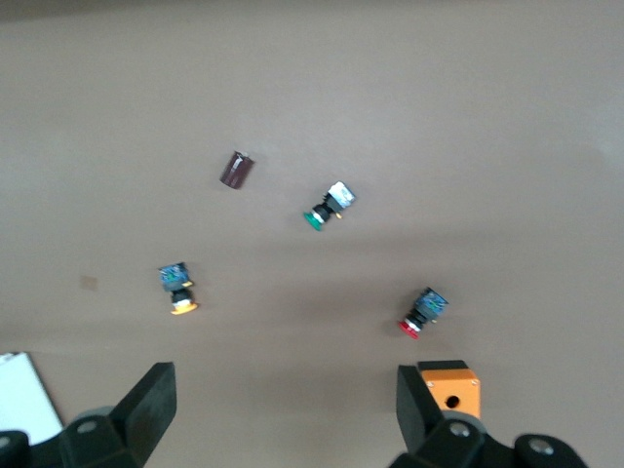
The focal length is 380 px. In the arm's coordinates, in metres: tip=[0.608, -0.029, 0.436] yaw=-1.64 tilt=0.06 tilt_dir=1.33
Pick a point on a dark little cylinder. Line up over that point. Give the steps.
Dark little cylinder: at (239, 166)
Spot straight below the gripper: (321, 244)
Gap right in the picture ~ -0.121 m
Gap up in the picture ~ 0.121 m
Picture right, in the arm's axes = (cos(yaw), sin(yaw)) = (cos(-1.64), sin(-1.64)) = (-0.069, -0.998)
Picture up, in the arm's axes = (-sin(yaw), cos(yaw)) = (0.998, -0.069)
Move = gap right * picture right + gap up * picture up = -0.121 * (-0.069, -0.998) + 0.121 * (0.998, -0.069) = (0.129, 0.112) m
New position = tip + move = (0.608, -0.029) + (0.129, 0.112) = (0.737, 0.083) m
Length of the move = sqrt(0.129**2 + 0.112**2) = 0.171 m
Already lined up (within 0.02 m)? 0.171 >= 0.02, so no
